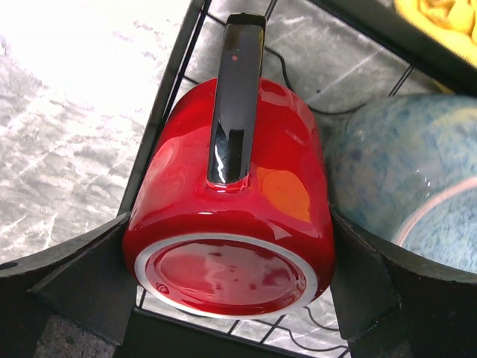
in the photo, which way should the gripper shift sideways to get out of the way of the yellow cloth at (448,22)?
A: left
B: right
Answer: A
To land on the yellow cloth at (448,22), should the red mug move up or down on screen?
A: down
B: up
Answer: B
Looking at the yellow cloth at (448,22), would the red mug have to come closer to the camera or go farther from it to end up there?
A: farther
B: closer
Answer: A
